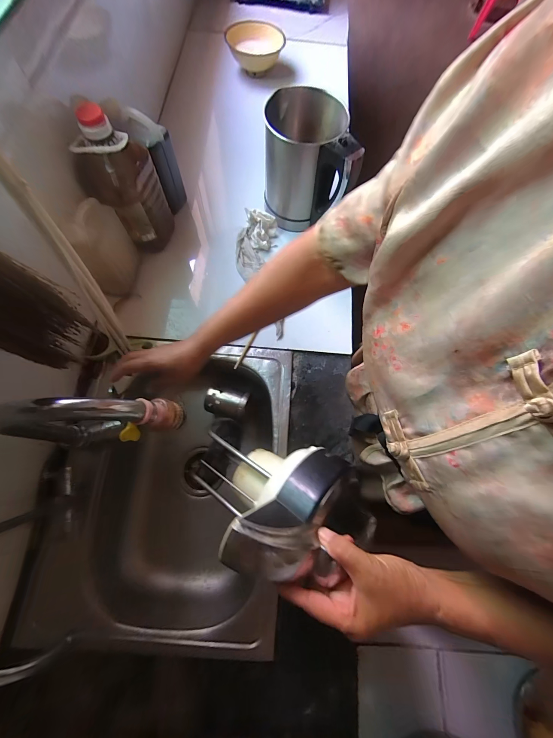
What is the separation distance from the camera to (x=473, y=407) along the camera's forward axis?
20.3 centimetres

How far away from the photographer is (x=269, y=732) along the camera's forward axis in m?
0.414

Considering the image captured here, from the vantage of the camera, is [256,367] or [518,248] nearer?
[518,248]

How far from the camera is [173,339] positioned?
1.992 feet

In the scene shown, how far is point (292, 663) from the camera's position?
0.445 metres

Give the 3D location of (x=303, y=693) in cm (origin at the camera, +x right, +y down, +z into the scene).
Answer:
(4.1, 50.0, 43.0)

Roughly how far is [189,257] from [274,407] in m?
0.589

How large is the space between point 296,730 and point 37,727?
36.9cm

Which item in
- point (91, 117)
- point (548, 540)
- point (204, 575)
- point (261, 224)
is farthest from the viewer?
point (261, 224)

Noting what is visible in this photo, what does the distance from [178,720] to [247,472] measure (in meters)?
0.403

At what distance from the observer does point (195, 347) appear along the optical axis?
385 millimetres

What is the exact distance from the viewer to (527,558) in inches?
7.51

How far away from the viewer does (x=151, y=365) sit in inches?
15.79

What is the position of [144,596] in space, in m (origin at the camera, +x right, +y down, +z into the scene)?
(-0.239, 0.412, 0.505)

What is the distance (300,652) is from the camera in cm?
45.2

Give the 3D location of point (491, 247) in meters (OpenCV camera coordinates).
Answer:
(0.136, -0.077, 0.176)

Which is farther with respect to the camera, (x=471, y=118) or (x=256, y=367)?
(x=256, y=367)

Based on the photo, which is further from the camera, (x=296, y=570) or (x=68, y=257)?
(x=68, y=257)

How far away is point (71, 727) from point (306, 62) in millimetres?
1716

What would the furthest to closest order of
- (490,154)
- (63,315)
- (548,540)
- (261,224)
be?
1. (261,224)
2. (63,315)
3. (548,540)
4. (490,154)

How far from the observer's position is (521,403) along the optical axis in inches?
7.02

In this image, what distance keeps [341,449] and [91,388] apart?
0.524 metres

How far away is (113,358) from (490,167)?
0.623m
